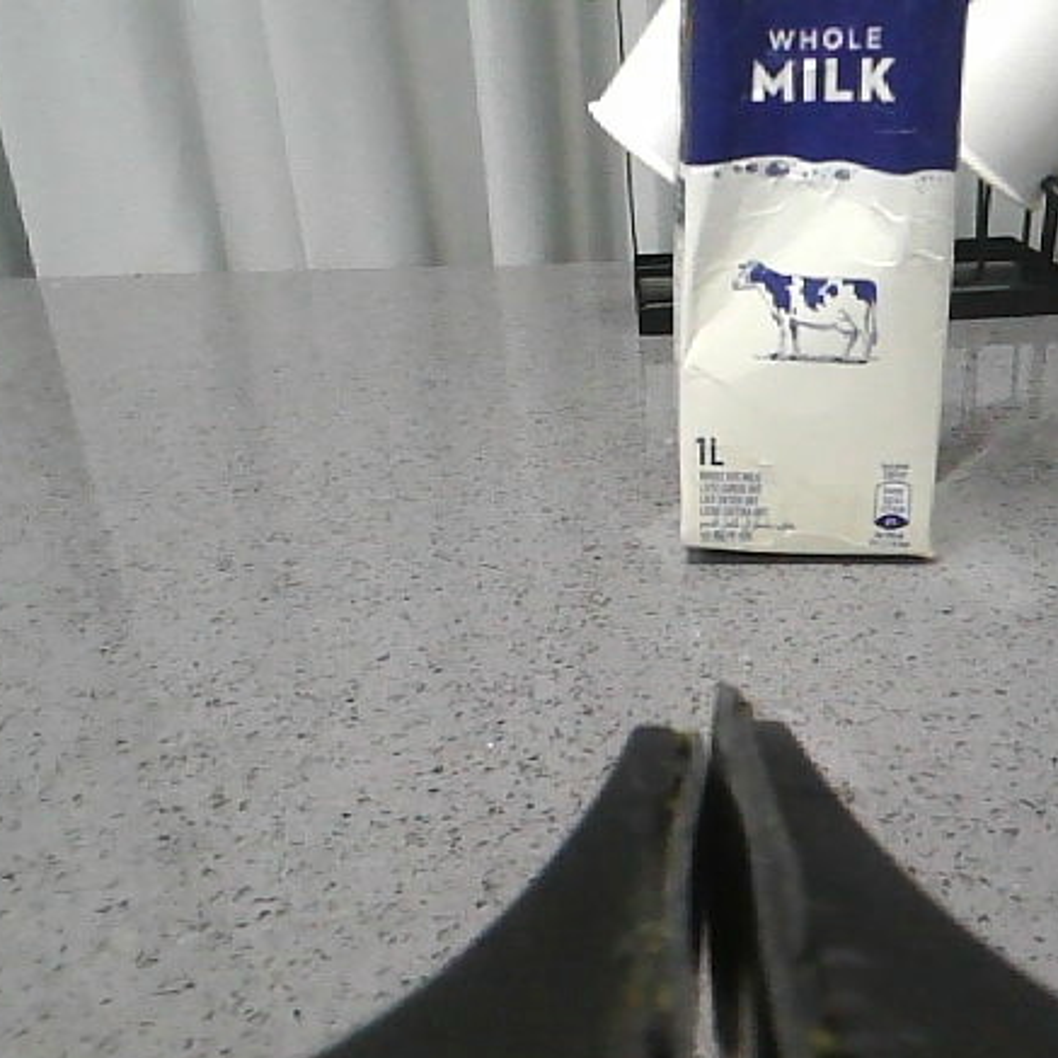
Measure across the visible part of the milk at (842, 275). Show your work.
True size ≈ 7.1 cm
Edges: (679, 269), (950, 279)
Size in the image = √((950 − 679)² + (279 − 269)²) = 271 px
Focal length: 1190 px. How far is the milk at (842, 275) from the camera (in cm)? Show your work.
Depth = focal length × true size / size in the image = 1190 × 7.1 / 271 = 31.2 cm
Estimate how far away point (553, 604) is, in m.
0.333
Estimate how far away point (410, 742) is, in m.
0.274
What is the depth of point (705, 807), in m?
0.099
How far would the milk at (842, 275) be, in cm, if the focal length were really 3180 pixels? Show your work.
Depth = focal length × true size / size in the image = 3180 × 7.1 / 271 = 83.3 cm
